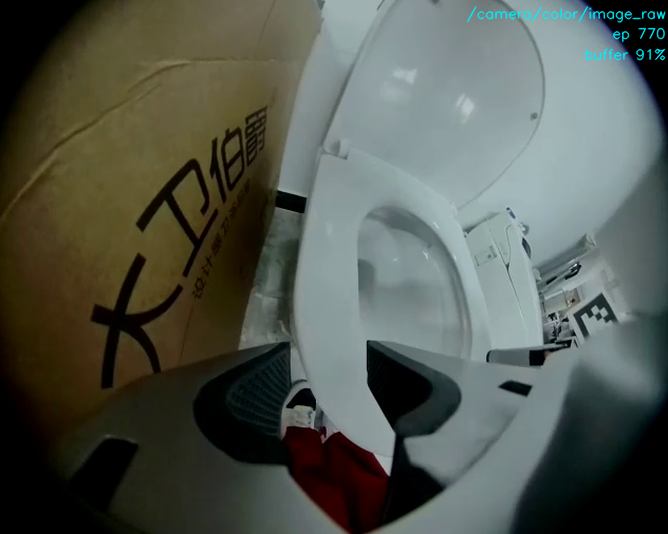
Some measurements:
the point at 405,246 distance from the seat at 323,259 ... 28 cm
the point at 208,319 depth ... 19 cm
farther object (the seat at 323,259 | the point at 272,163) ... the point at 272,163
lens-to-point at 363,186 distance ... 22 cm
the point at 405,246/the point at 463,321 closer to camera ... the point at 463,321
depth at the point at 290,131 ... 39 cm
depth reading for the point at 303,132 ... 40 cm
